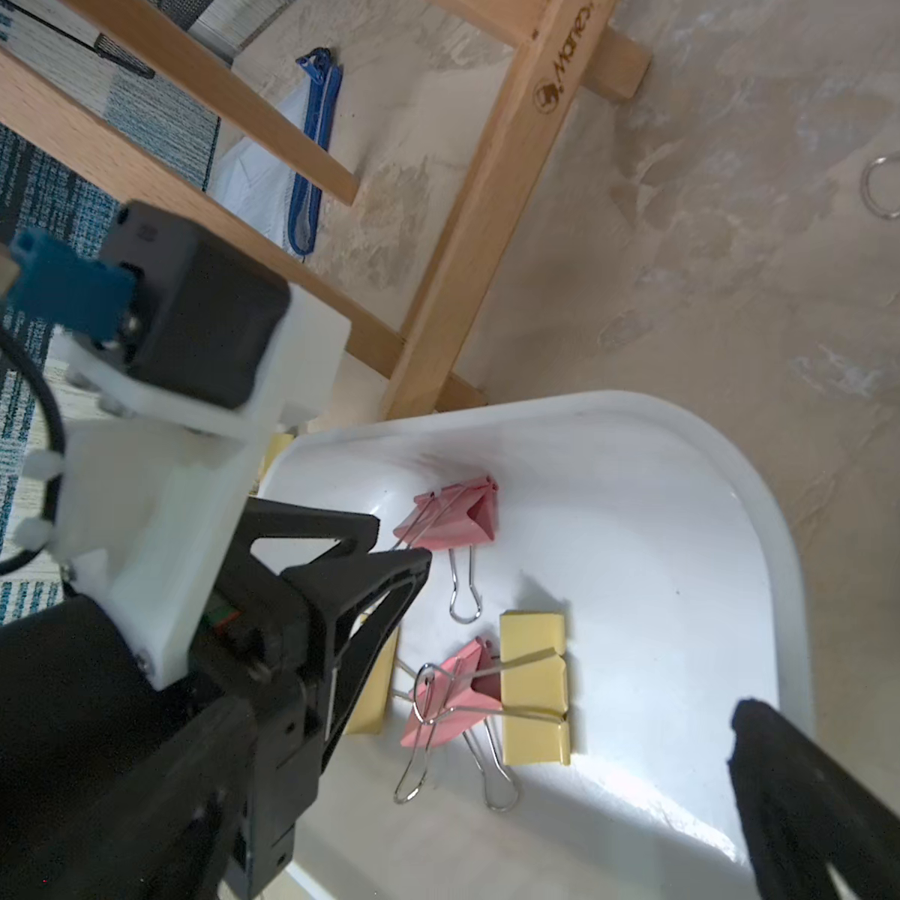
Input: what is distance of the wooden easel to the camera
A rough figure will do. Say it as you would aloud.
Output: Eighteen centimetres
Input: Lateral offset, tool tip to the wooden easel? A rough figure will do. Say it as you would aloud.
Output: Right: three centimetres
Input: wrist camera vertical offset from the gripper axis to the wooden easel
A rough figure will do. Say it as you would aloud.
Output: Up: thirteen centimetres
